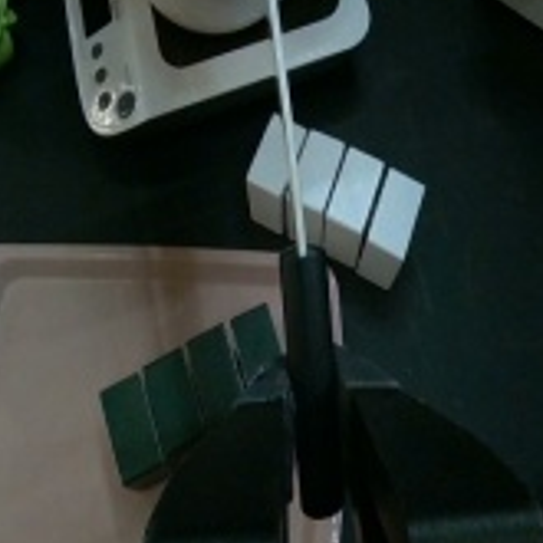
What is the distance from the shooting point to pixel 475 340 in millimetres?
281

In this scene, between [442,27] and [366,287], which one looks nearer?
[366,287]

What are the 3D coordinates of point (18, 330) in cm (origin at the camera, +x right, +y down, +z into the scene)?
(-14.2, 2.5, 29.3)

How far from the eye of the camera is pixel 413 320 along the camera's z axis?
0.29 metres

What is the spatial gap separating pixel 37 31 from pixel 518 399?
1.166ft

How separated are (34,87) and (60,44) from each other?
0.03 meters

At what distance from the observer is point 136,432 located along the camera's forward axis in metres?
0.24

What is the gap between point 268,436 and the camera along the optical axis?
0.315 feet

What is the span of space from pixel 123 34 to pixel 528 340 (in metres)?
0.27

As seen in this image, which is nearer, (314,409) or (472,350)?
(314,409)

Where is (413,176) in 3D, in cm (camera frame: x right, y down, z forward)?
(8.7, -4.4, 31.8)

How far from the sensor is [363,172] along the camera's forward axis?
27.9cm

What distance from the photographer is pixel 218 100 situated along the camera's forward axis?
312mm

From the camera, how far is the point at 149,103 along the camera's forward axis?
1.000 feet

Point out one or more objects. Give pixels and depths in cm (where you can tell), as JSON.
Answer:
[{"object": "card", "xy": [281, 93]}, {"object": "pink tray", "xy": [1, 455], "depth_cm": 27.0}]

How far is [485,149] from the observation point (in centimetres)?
32.2

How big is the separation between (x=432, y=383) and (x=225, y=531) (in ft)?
0.73

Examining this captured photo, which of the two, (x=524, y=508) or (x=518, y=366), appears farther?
(x=518, y=366)
